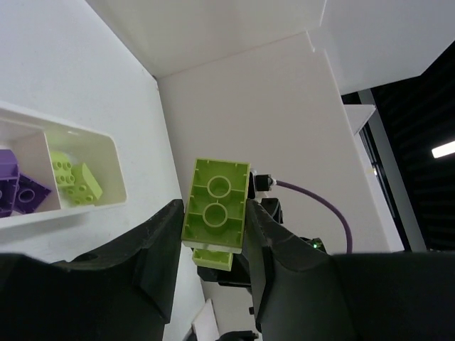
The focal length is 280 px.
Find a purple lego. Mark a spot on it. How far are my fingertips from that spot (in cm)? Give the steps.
Where the fingertips would meet: at (218, 204), depth ≈ 14.9 cm
Purple lego: at (32, 193), depth ≈ 25.7 cm
Ahead = object depth − fingertip depth = 25.7 − 14.9 = 10.8 cm
Right of the fingertips ≈ -17.8 cm
Down from the fingertips ≈ 0.2 cm
Straight-line distance = √(ahead² + right² + down²) = √(10.8² + (-17.8)² + 0.2²) = 20.8 cm
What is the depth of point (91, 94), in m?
0.472
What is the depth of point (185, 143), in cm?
89.0
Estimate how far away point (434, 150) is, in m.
3.013
